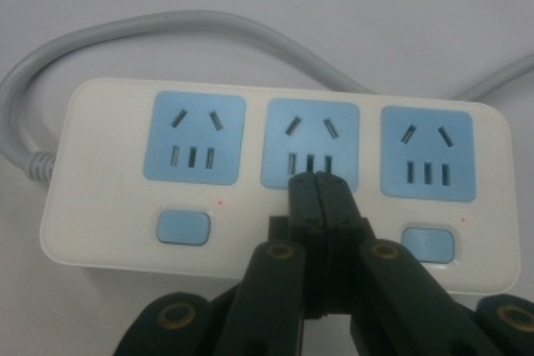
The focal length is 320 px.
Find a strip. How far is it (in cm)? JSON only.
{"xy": [106, 215], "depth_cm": 11.1}
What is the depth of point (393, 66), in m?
0.16
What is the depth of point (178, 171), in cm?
11.4
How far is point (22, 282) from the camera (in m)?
0.13
